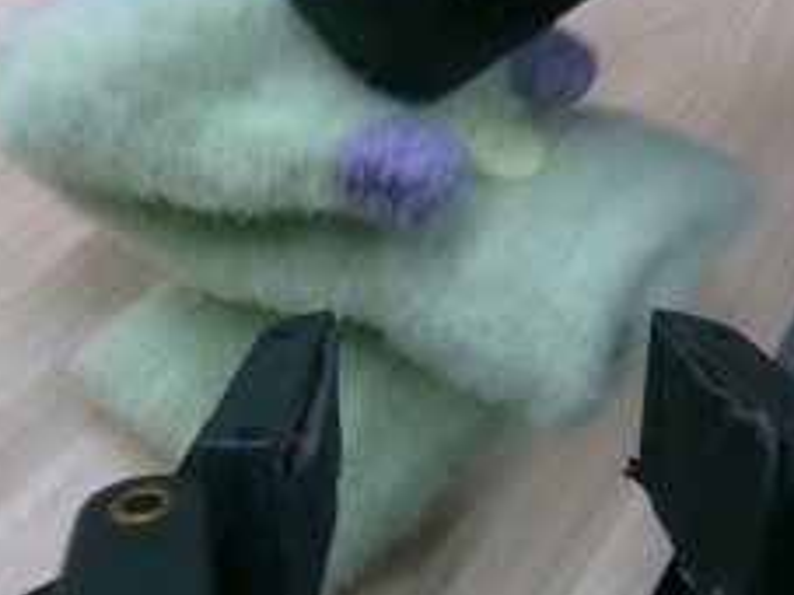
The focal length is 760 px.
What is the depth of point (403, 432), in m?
0.11
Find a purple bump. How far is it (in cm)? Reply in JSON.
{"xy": [400, 159], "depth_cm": 9.3}
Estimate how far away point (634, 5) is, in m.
0.23
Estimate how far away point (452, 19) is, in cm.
9.3
